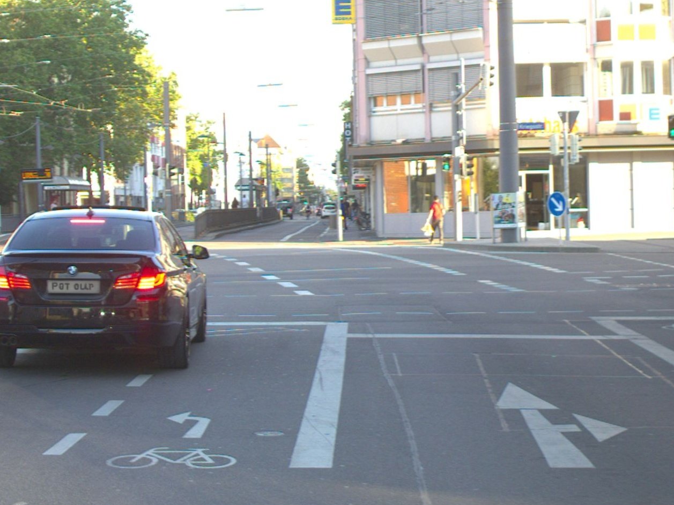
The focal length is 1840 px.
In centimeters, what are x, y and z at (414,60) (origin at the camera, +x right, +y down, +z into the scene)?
(309, -757, 7270)

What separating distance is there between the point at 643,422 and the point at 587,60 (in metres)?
57.4

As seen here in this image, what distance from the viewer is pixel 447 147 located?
70.8 metres

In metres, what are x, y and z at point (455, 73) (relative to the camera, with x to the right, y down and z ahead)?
(4.60, -6.90, 71.15)

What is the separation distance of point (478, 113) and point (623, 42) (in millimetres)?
7083

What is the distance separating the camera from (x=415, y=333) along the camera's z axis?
20851mm

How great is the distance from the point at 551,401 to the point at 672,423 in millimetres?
1366

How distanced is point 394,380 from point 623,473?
525cm

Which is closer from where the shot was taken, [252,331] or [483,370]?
[483,370]

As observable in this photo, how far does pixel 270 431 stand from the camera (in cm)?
1268

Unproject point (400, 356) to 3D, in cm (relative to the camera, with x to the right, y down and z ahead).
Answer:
(63, 103, 1832)

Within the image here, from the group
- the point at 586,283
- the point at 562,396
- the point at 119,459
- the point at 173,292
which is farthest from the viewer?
the point at 586,283

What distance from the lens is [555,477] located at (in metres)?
10.7

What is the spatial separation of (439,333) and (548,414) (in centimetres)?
706

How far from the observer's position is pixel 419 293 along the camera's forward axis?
97.1 ft

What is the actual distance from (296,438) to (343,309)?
13.2m

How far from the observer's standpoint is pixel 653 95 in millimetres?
69657

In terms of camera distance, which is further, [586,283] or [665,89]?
[665,89]

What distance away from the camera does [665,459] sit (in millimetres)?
11472

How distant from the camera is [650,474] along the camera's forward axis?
35.9 feet

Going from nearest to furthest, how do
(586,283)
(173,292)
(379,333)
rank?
1. (173,292)
2. (379,333)
3. (586,283)

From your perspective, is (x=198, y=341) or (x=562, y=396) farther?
(x=198, y=341)

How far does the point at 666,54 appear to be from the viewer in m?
69.6
